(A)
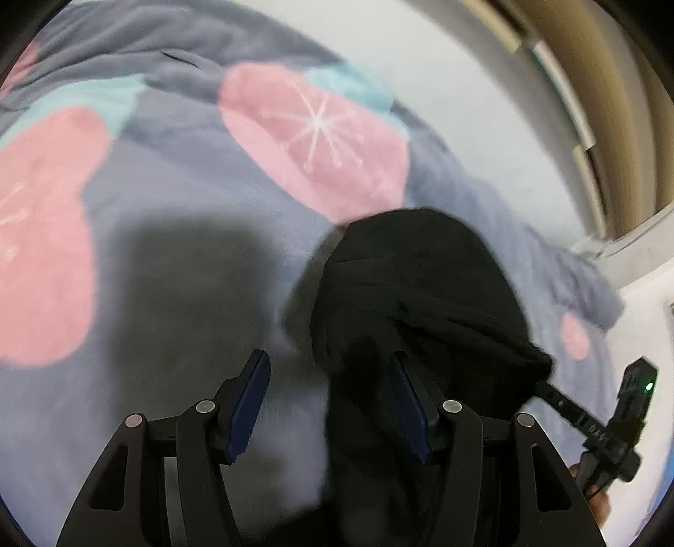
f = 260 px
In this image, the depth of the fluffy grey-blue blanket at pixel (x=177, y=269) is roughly 0.125 metres.
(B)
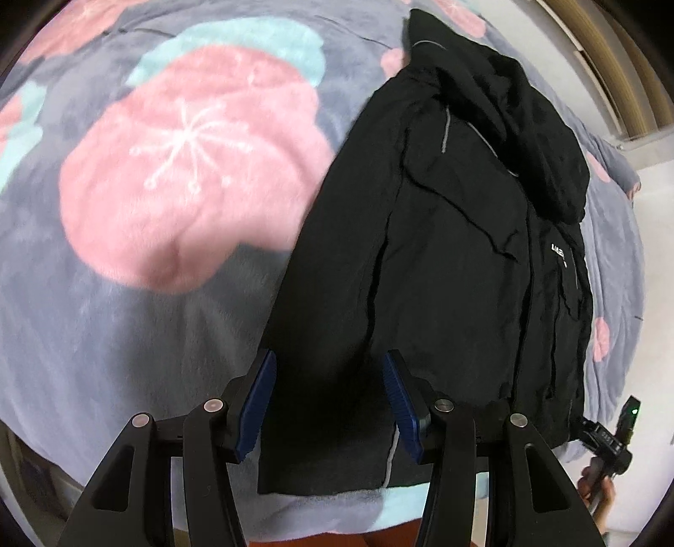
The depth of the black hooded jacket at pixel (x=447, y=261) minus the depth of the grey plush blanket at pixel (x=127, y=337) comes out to 0.065 metres.
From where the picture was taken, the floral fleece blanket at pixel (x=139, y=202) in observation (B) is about 0.117 metres away.
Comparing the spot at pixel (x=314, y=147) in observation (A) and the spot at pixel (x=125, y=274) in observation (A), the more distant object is the spot at pixel (x=314, y=147) in observation (A).
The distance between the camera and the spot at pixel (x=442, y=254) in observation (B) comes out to 0.167 metres.
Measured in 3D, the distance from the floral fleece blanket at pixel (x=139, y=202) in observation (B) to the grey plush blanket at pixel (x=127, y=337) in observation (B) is 0.078 metres.
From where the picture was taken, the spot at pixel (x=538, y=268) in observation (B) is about 0.230 metres away.
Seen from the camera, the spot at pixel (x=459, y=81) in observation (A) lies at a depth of 0.242 metres.
